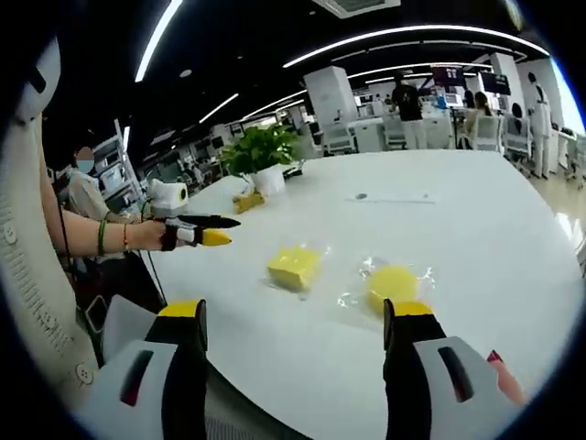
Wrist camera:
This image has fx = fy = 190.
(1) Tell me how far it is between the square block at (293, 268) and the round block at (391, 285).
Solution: 0.179m
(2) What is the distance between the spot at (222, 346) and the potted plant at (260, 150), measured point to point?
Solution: 0.697m
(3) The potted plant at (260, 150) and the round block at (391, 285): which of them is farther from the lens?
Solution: the potted plant
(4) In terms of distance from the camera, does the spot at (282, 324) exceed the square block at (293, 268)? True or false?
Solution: false
